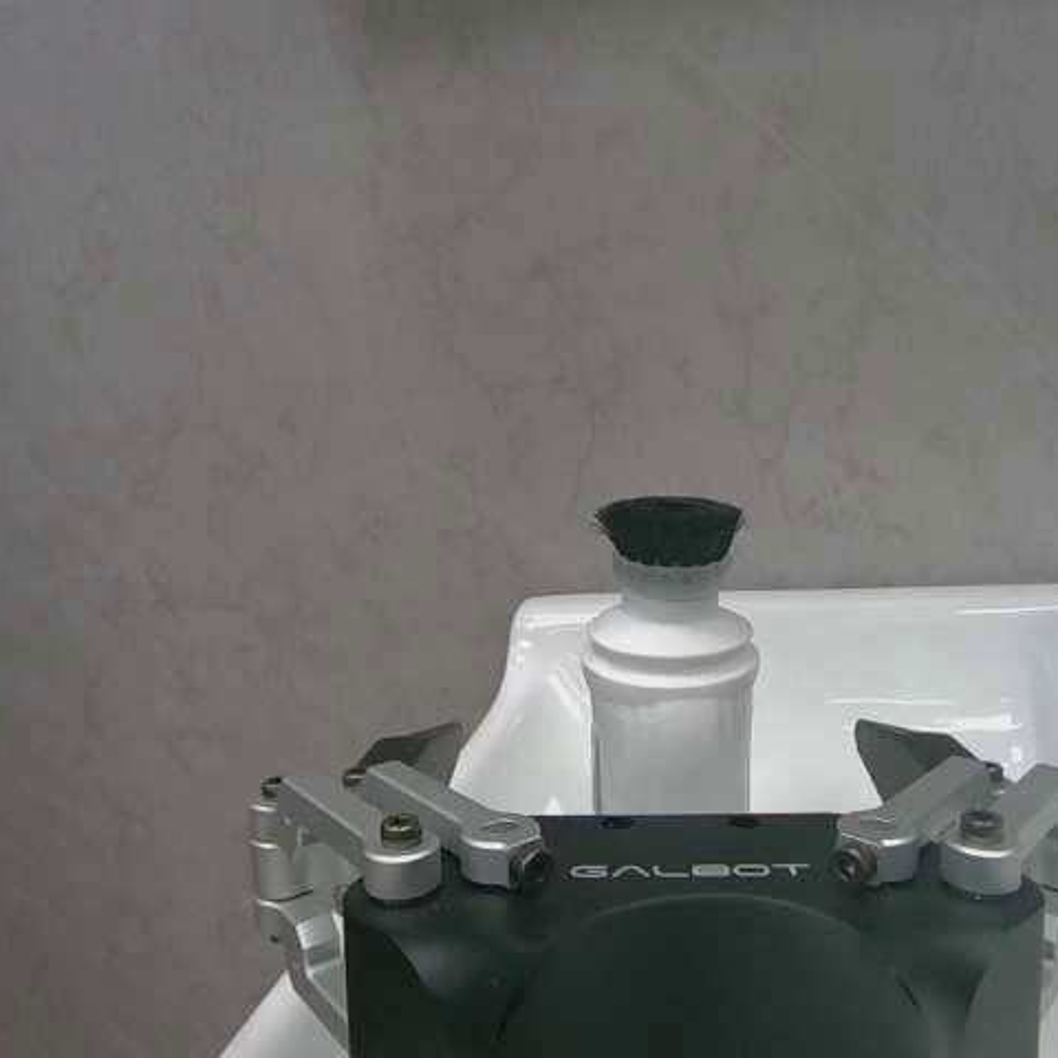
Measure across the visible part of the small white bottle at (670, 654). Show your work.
Physical span ≈ 3.9 cm
Edge pixels: (583, 654), (757, 654)
Span in pixels = 757 - 583 = 174 px
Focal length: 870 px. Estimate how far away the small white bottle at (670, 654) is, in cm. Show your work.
Distance = focal length * physical span / span in pixels = 870 * 3.9 / 174 = 19.5 cm
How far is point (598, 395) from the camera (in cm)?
37.0
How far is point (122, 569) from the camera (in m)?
0.440
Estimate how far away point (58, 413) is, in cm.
42.2
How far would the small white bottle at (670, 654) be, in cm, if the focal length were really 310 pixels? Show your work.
Distance = focal length * physical span / span in pixels = 310 * 3.9 / 174 = 6.9 cm
